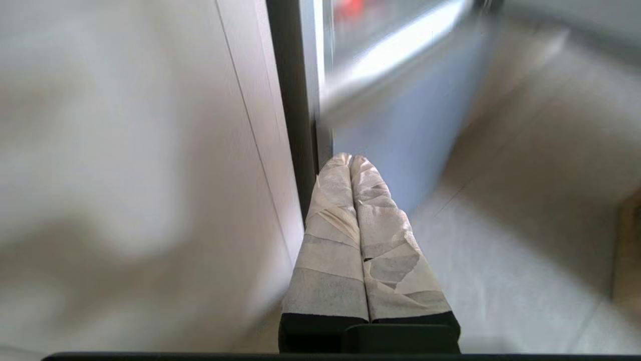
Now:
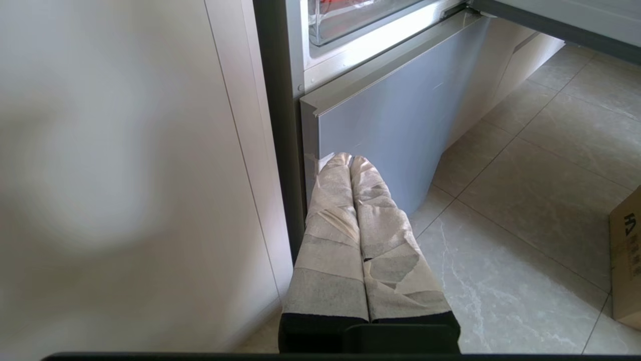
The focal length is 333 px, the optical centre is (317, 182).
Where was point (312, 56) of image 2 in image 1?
[327, 78]
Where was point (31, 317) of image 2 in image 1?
[88, 315]
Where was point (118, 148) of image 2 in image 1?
[157, 176]
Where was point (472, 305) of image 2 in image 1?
[476, 290]
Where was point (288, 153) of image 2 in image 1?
[303, 160]
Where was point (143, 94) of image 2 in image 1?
[178, 130]
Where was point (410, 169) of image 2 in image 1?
[419, 163]
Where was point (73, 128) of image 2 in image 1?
[121, 166]
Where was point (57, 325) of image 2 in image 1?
[108, 320]
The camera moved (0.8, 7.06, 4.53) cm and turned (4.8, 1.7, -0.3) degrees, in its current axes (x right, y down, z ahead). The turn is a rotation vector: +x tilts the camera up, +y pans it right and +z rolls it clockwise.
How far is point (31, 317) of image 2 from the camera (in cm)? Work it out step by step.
Match in image 1: (88, 315)
Lens distortion: small
With the camera's turn undone = (88, 315) rotated by (-4.8, -1.7, 0.3) degrees = (63, 351)
Shift in y = 351 - 317 = 34 px
Pixels from centre = 351 - 182 = 169 px
Depth = (focal length * move down - pixels from centre * move ahead) / shift = (333 * 7.06 - 169 * 4.53) / 34 = (2350.98 - 765.57) / 34 = 1585.41 / 34 = 46.6 cm
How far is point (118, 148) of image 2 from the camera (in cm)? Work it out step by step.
Match in image 1: (157, 176)
Lens distortion: small
With the camera's turn undone = (157, 176) rotated by (-4.8, -1.7, 0.3) degrees = (144, 203)
Shift in y = 203 - 148 = 55 px
Pixels from centre = 203 - 182 = 21 px
Depth = (focal length * move down - pixels from centre * move ahead) / shift = (333 * 7.06 - 21 * 4.53) / 55 = (2350.98 - 95.13) / 55 = 2255.85 / 55 = 41.0 cm
